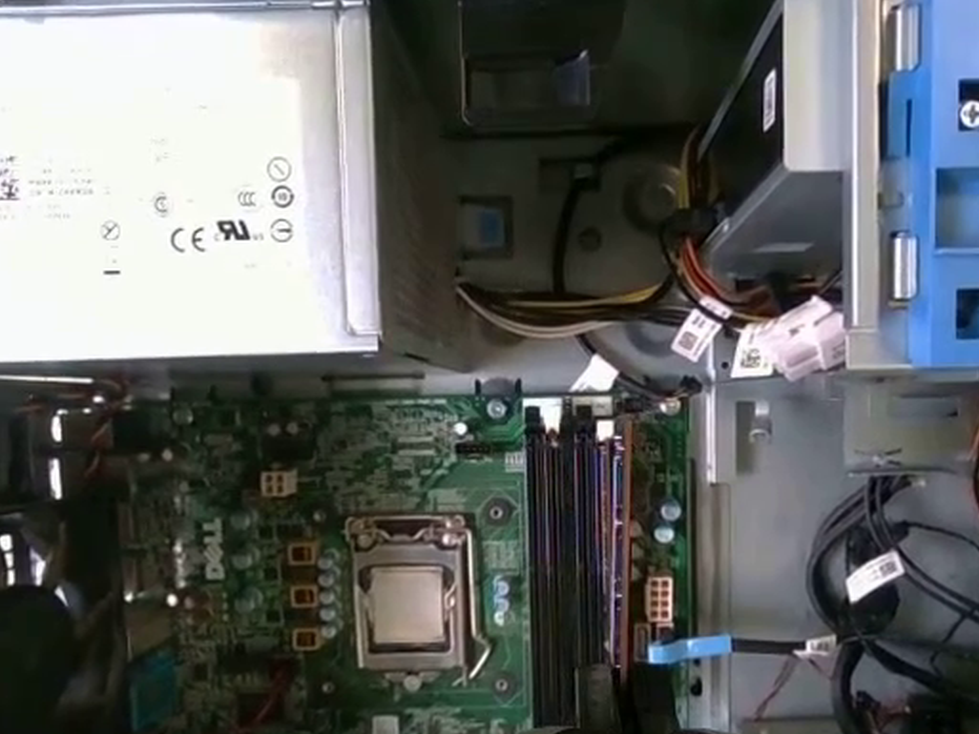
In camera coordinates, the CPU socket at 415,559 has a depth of 317 millimeters.
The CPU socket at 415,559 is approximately 51 millimeters in width.
